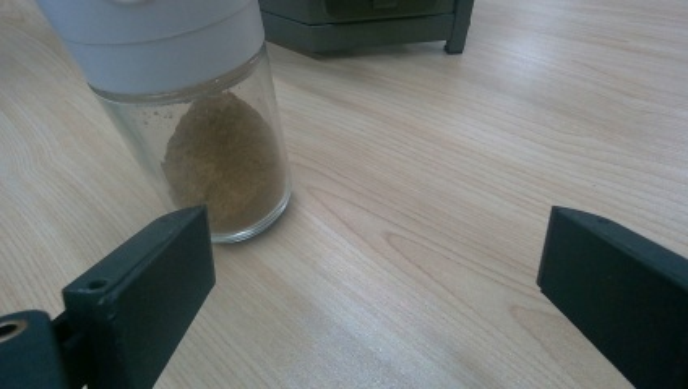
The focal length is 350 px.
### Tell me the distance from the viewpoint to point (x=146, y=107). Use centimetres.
9.0 centimetres

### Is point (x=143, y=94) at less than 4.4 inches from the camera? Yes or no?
yes

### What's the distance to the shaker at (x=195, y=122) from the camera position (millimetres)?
96 millimetres

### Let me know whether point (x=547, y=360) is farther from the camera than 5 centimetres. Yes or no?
yes

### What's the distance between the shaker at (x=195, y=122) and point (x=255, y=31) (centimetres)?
2.9 centimetres

